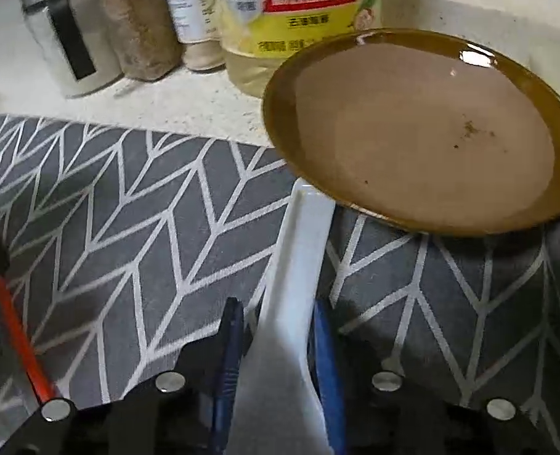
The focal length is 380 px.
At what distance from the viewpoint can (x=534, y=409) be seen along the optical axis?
0.317ft

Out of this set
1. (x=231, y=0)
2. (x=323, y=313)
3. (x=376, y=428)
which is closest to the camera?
(x=376, y=428)

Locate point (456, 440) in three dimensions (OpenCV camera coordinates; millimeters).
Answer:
(36, 44, 63)

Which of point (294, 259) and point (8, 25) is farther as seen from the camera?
point (8, 25)

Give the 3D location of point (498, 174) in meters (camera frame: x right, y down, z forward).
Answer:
(0.094, -0.022, 0.142)

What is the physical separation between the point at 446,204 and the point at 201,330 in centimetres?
10.4

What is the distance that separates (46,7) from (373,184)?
23.7 centimetres

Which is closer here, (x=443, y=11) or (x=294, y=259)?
(x=294, y=259)

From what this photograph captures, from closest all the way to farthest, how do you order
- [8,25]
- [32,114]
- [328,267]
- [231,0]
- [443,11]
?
[328,267] → [231,0] → [443,11] → [32,114] → [8,25]

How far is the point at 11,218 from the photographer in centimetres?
17.8

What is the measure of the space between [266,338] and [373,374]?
50 mm

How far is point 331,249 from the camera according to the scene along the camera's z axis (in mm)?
145

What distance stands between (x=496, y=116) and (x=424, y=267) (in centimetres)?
9.0

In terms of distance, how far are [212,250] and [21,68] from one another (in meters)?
0.35

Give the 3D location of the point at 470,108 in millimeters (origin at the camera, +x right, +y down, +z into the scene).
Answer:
(96, -59, 167)

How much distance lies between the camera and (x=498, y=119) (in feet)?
0.52

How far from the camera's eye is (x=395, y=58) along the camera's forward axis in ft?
0.58

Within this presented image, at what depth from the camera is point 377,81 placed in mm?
176

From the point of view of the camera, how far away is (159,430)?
0.06m

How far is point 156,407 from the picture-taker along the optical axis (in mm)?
68

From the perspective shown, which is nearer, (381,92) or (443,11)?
(381,92)

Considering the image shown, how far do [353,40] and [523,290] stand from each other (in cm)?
14.4

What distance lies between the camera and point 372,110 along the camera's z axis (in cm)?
17.2
